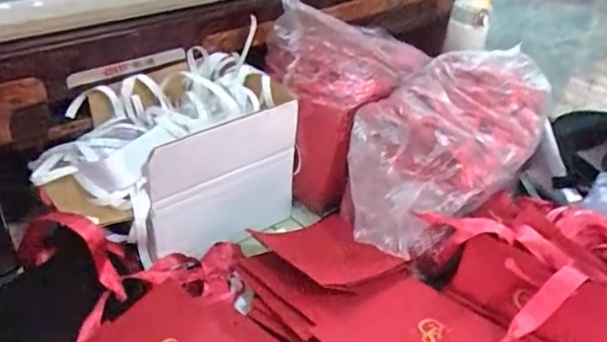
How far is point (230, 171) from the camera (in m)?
0.596
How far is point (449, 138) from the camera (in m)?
0.580
